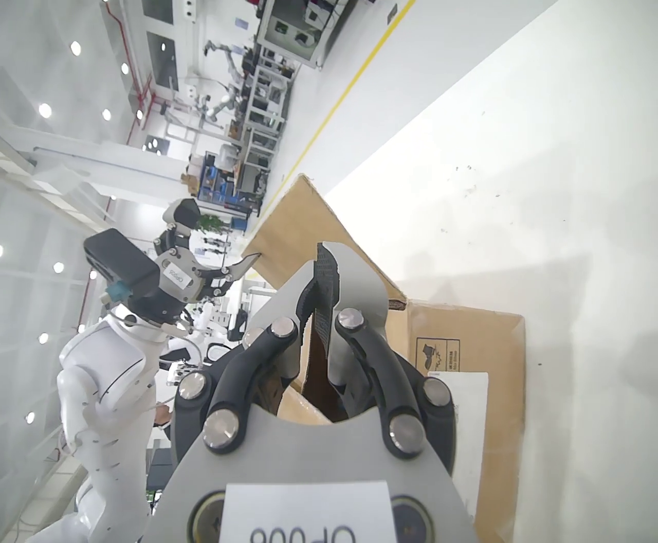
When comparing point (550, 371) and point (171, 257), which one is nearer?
point (550, 371)

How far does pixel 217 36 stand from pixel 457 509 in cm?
674.5

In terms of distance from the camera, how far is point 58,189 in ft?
14.15

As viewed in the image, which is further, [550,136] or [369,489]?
[550,136]

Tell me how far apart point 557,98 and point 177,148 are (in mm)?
6800

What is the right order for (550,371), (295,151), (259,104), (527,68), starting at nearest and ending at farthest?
1. (550,371)
2. (527,68)
3. (295,151)
4. (259,104)

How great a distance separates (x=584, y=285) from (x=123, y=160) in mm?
6501

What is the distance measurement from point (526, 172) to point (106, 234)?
1.434 feet

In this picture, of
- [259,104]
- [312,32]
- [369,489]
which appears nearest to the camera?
[369,489]

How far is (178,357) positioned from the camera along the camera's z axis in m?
1.89

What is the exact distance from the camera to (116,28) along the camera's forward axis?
180.13 inches

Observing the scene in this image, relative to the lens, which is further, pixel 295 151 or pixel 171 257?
pixel 295 151

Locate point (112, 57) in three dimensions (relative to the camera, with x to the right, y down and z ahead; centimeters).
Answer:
(-443.4, -446.6, 481.4)

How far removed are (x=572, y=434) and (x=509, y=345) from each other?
87 millimetres

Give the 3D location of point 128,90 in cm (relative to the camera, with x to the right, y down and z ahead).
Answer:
(-457.3, -419.1, 555.4)

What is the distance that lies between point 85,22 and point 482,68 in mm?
7156

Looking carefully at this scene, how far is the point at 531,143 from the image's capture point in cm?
25.2

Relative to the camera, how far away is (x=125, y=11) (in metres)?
4.28

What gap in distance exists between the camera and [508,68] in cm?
28.4

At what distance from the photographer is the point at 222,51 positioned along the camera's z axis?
4.44 m

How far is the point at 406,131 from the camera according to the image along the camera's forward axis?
45.9 centimetres

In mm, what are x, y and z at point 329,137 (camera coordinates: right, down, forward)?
(97, -1273, 2449)

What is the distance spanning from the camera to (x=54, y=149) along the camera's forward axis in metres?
4.25
